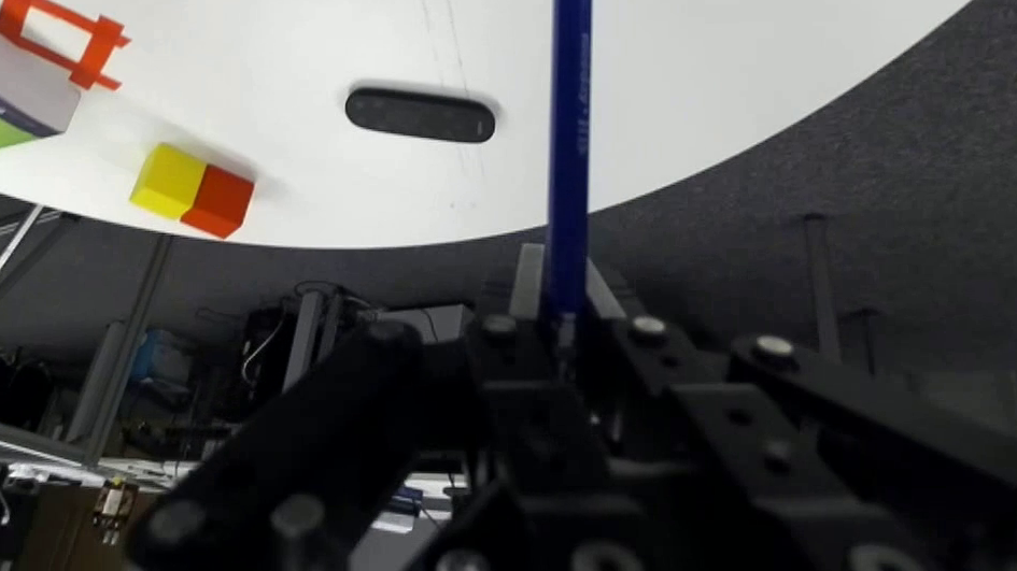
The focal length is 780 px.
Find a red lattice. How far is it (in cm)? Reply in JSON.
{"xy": [65, 14], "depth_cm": 58.6}
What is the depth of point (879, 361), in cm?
272.0
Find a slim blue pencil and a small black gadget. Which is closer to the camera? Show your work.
Slim blue pencil: at (570, 63), depth ~ 14.6 cm
Small black gadget: at (422, 116), depth ~ 59.8 cm
Depths: 14.6 < 59.8
Closer to the camera: slim blue pencil
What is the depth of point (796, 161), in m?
1.849
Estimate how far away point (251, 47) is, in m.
0.581
